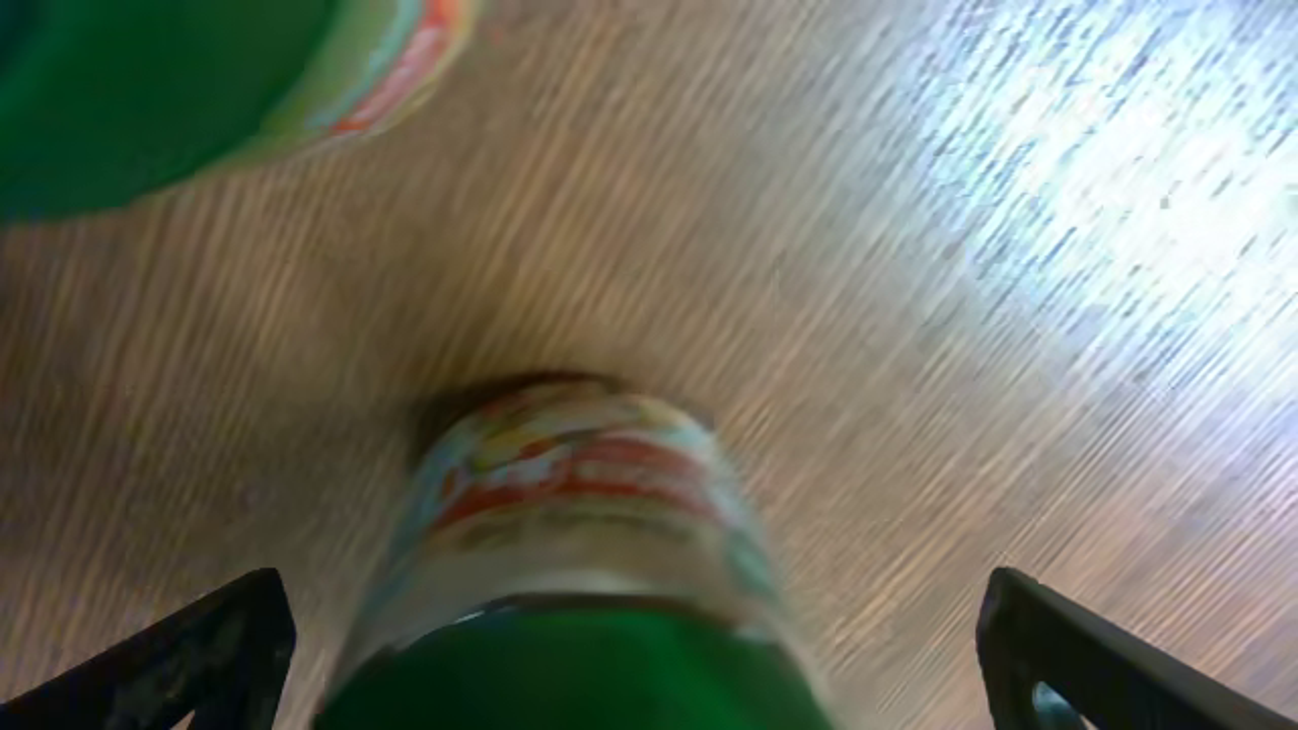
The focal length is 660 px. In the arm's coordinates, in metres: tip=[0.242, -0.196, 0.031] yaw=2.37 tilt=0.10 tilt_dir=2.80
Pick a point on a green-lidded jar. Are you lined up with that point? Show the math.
Green-lidded jar: pixel (579, 509)
Going straight down, the gripper lands at: (625, 457)
Offset right in the picture ≈ -0.009 m
Offset up in the picture ≈ 0.021 m, after correcting for the viewing angle (in raw pixels, the point is below the landing spot)
Picture right, in the arm's axes = (cos(yaw), sin(yaw)) = (cos(2.37), sin(2.37)) = (-0.717, 0.697)
Picture up, in the arm's axes = (-sin(yaw), cos(yaw)) = (-0.697, -0.717)
Move = offset right · picture right + offset up · picture up = -0.009 · (-0.717, 0.697) + 0.021 · (-0.697, -0.717) = (-0.008, -0.021) m
Target = tip + move = (0.242, -0.196) + (-0.008, -0.021) = (0.234, -0.217) m
Distance to move = √((-0.008)² + (-0.021)²) = 0.022 m
Lined up (within 0.02 m)? 0.022 ≥ 0.02, so no
